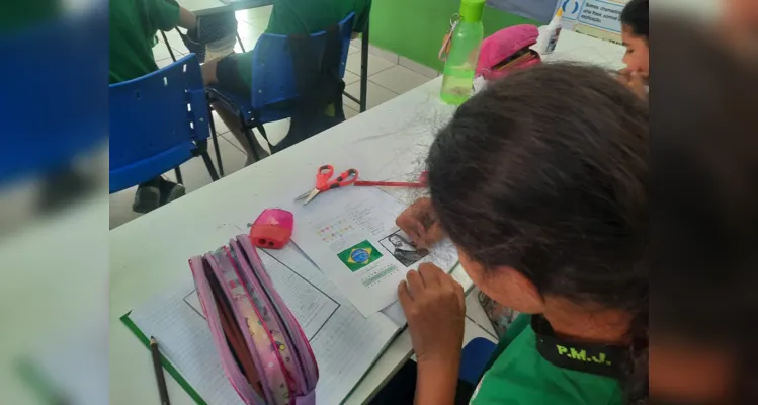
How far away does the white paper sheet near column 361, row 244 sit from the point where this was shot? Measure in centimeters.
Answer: The camera is separated from the white paper sheet near column 361, row 244 by 102.0 cm.
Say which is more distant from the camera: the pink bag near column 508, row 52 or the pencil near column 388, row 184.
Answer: Between the pink bag near column 508, row 52 and the pencil near column 388, row 184, the one lying at greater depth is the pink bag.
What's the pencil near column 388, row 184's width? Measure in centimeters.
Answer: The width of the pencil near column 388, row 184 is 0.8 cm.
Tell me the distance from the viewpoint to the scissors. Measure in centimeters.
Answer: Seen from the camera, the scissors lies at a depth of 111.9 cm.
